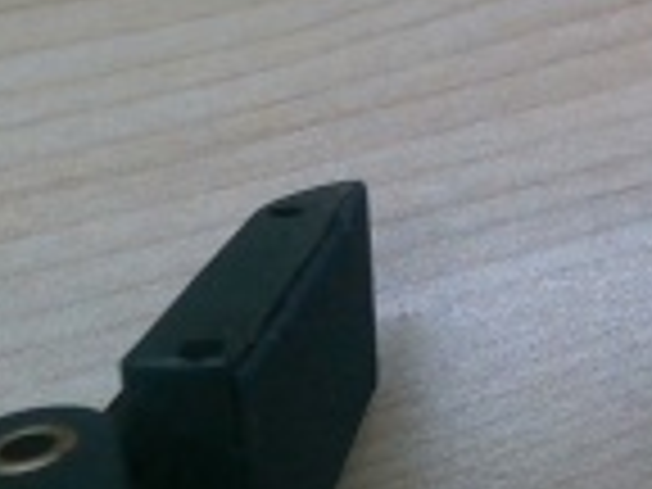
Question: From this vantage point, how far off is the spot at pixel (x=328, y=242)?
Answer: I'd say 0.086m.

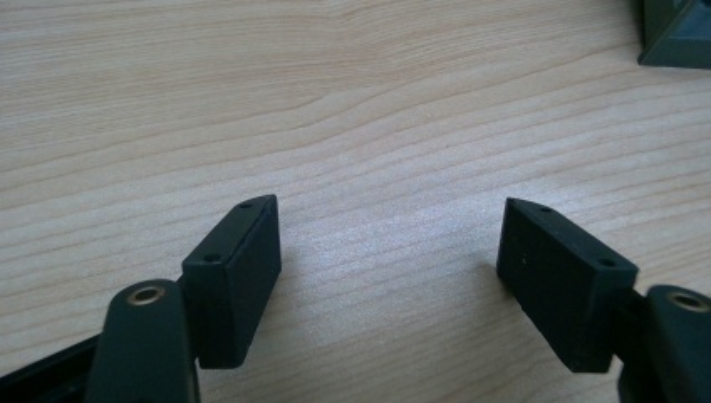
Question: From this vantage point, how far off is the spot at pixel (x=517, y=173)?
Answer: I'd say 0.129m.

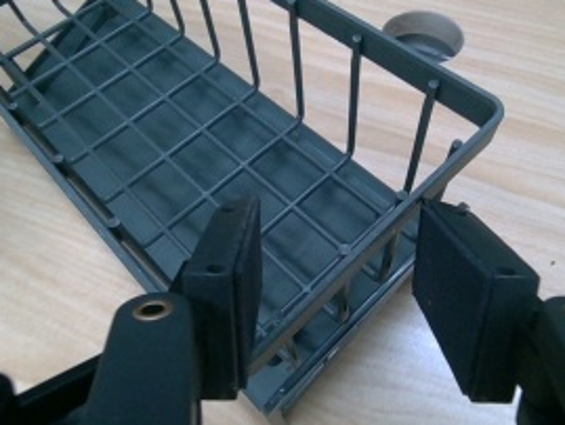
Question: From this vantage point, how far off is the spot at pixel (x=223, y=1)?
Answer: I'd say 0.315m.

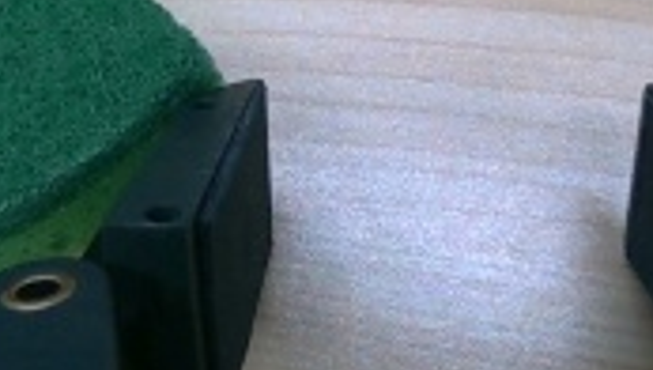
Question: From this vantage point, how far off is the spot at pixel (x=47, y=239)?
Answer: I'd say 0.093m.

